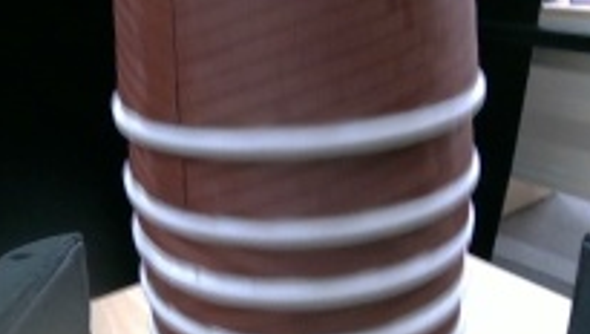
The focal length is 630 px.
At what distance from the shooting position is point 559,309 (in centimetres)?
53.7

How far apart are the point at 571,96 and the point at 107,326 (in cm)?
150.9

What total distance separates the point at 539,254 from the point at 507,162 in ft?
2.005

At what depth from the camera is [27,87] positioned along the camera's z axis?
121.8 centimetres

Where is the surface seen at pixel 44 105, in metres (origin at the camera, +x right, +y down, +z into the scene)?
(-0.500, -0.122, 1.245)

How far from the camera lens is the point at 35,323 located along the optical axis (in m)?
0.075

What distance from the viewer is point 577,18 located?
1570mm

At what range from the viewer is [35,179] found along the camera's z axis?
126.7 centimetres

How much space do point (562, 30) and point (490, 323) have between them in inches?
37.91

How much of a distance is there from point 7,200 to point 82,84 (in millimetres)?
278

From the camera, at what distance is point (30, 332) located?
0.074 metres

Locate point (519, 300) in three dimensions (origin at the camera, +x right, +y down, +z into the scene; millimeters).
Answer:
(198, 119, 552)

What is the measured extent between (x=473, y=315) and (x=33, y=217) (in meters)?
1.023

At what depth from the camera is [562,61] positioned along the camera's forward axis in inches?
67.19

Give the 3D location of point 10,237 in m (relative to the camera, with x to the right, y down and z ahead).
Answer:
(-0.589, 0.146, 1.262)

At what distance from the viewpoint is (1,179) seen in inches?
48.23

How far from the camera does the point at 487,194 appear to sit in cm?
151.3
